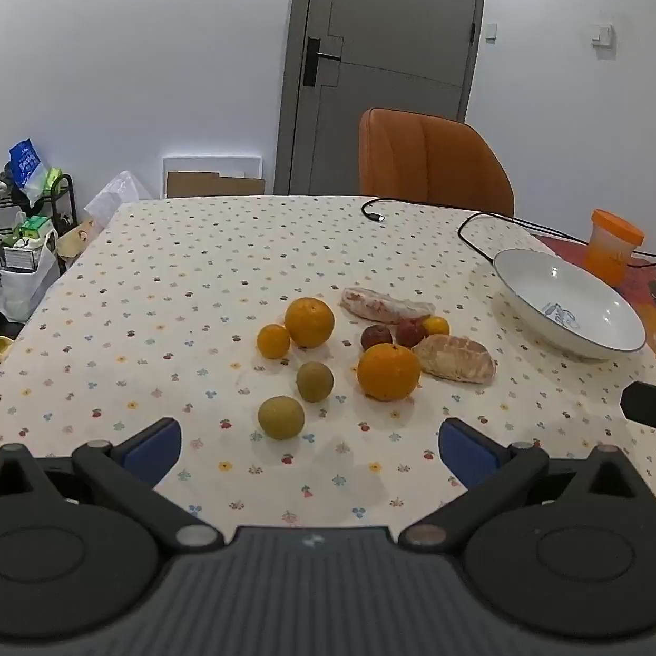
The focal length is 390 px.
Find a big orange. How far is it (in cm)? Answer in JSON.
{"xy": [388, 370], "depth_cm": 26.0}
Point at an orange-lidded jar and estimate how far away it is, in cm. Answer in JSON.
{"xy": [616, 238], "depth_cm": 47.5}
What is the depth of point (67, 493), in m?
0.081
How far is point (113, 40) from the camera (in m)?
1.200
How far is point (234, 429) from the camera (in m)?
0.241
